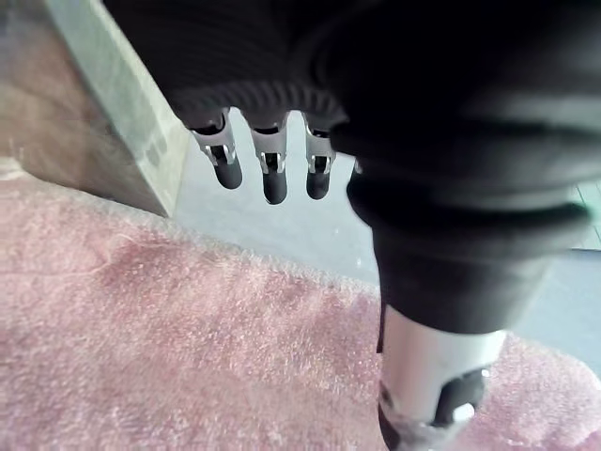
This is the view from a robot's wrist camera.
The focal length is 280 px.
Give me the range from the camera to the point at (74, 275). [cm]

~15.8 cm

Give me the range from the camera to the point at (253, 335). [cm]

~16.1 cm

Give me the range from the camera to the point at (352, 387). [cm]

~15.8 cm

Give me the range from the camera to the point at (543, 376). [cm]

~16.7 cm

Give me the range from the camera to the point at (47, 178). [cm]

~18.3 cm

Give me the range from the camera to the point at (49, 150). [cm]

~16.2 cm

i need the depth for the point at (162, 322)
[cm]

~15.5 cm

